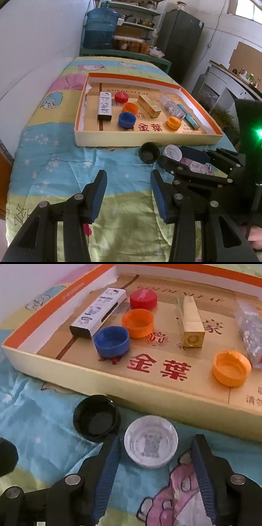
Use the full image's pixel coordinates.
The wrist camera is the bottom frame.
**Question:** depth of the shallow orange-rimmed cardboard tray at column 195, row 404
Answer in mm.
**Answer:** About 111 millimeters.

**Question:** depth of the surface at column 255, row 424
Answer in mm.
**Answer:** About 104 millimeters.

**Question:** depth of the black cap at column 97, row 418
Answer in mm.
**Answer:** About 140 millimeters.

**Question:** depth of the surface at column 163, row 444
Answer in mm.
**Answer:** About 117 millimeters.

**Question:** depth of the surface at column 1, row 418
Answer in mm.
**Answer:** About 148 millimeters.

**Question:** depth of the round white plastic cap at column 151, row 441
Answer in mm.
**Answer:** About 120 millimeters.

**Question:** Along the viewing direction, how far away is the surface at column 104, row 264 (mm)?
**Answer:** About 254 millimeters.

